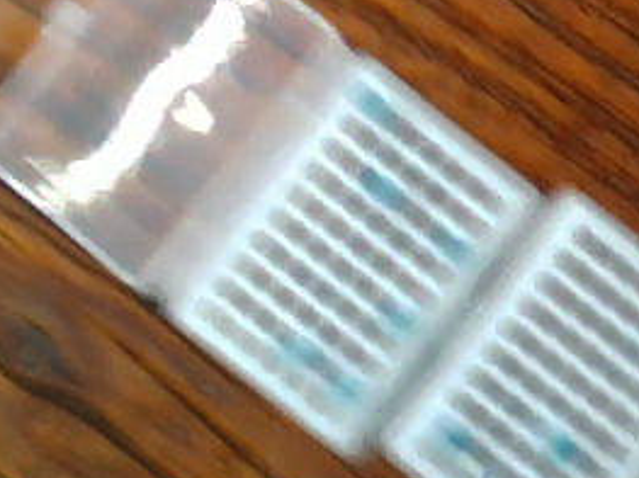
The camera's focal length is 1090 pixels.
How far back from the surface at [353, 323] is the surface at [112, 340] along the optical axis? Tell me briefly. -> Looks like 7.4 centimetres.
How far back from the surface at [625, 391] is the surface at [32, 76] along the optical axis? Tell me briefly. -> Looks like 9.0 centimetres.
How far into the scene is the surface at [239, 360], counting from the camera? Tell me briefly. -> 40.3 centimetres or so.
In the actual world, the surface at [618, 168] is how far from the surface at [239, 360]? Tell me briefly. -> Around 16.7 centimetres.
